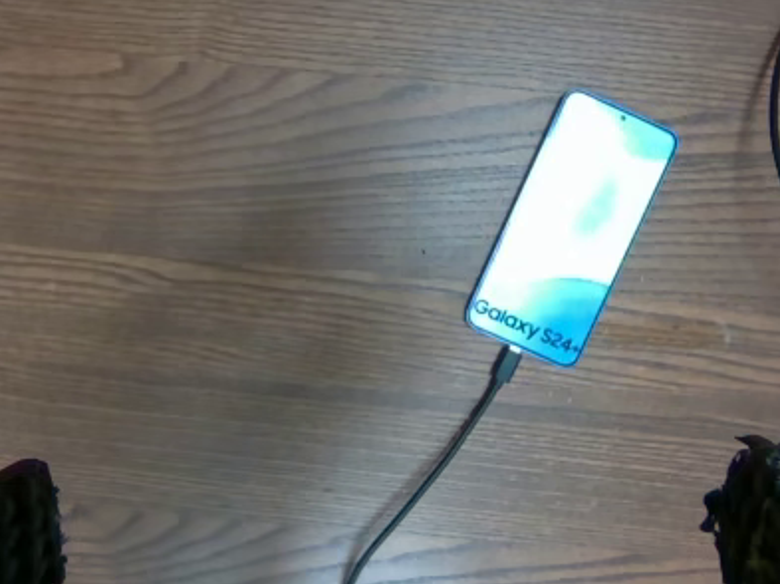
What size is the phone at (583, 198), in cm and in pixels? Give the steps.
Physical size ≈ 15.7 cm
Edge pixels: (516, 346), (624, 110)
Size in the image = √((624 - 516)² + (346 - 110)²) = 260 px
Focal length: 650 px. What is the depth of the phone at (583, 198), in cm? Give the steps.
Distance = focal length × physical size / size in the image = 650 × 15.7 / 260 = 39.2 cm
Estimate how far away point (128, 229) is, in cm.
39.9
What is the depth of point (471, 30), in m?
0.394
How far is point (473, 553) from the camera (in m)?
0.412
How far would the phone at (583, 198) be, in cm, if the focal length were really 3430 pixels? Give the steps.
Distance = focal length × physical size / size in the image = 3430 × 15.7 / 260 = 207.1 cm
